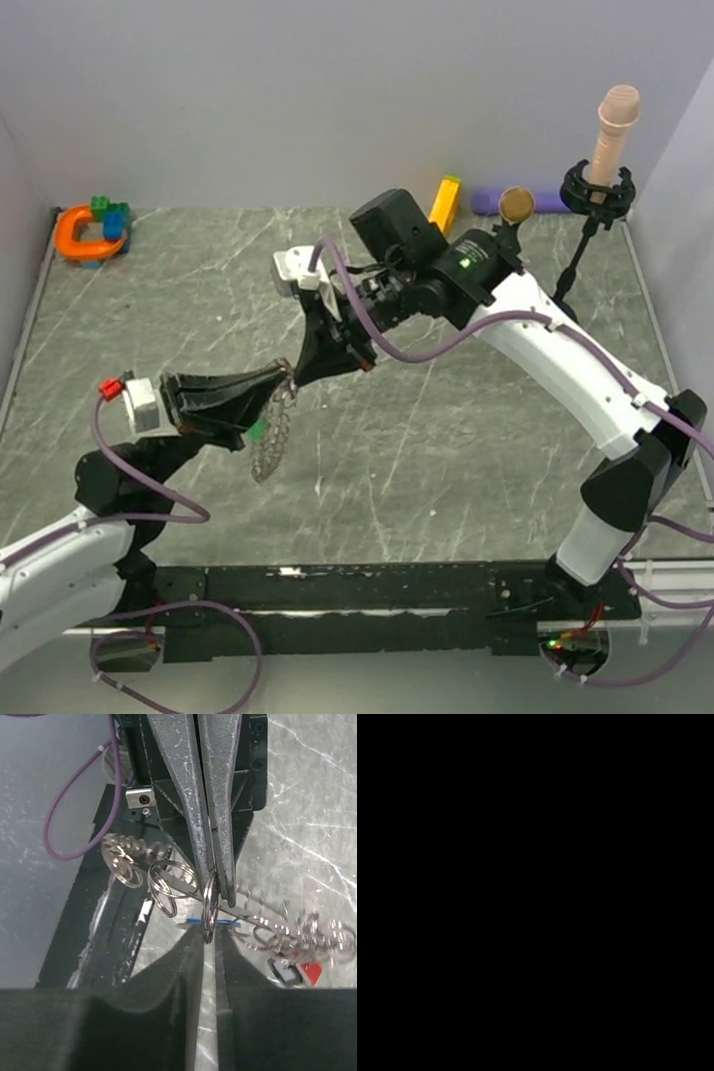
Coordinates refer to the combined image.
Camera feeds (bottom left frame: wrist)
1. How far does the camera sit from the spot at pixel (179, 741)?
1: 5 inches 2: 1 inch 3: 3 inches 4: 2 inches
1
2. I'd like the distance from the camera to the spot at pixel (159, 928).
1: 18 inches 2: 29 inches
1
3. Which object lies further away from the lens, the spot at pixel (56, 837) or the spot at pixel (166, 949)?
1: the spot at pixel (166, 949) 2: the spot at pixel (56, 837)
2
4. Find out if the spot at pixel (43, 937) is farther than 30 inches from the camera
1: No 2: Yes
1
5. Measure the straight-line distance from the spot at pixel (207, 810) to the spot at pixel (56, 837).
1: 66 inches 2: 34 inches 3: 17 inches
3
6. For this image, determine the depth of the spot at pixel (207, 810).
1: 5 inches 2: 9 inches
1
